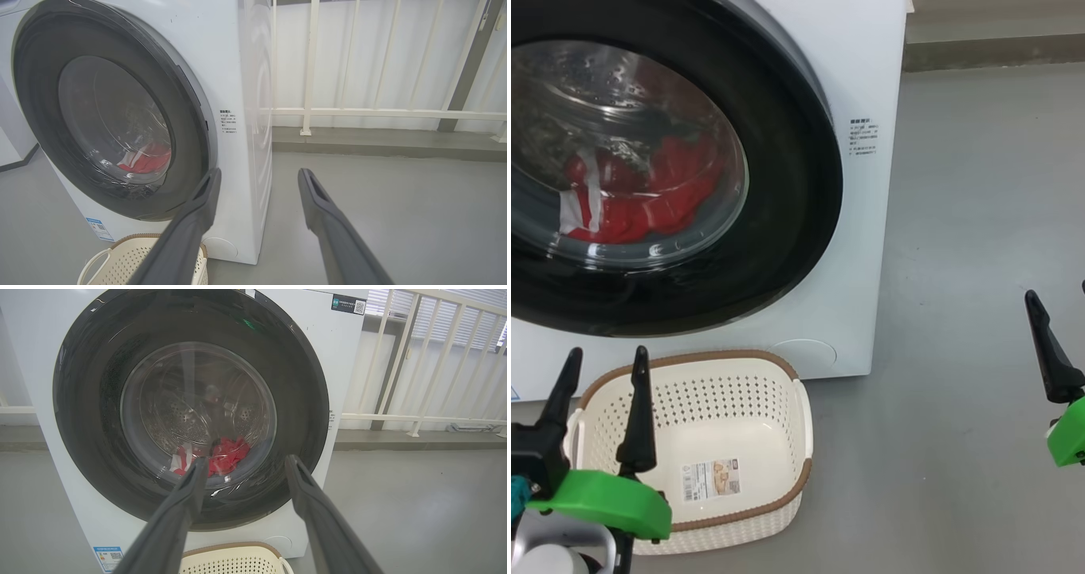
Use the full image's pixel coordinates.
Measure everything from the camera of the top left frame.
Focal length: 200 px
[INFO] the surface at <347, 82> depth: 119.4 centimetres
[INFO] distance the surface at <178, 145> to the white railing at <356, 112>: 121.2 centimetres
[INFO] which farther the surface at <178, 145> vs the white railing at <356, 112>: the white railing at <356, 112>
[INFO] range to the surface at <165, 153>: 52.1 centimetres
